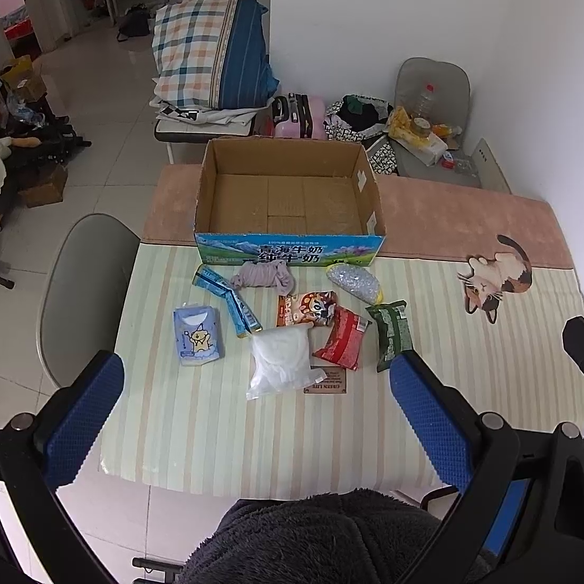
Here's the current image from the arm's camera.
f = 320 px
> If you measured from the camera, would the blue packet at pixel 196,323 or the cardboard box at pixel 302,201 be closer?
Closer: the blue packet
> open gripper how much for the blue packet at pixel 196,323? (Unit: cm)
I'd estimate 7.2 cm.
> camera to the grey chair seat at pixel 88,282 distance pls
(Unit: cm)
That's 51.2 cm.
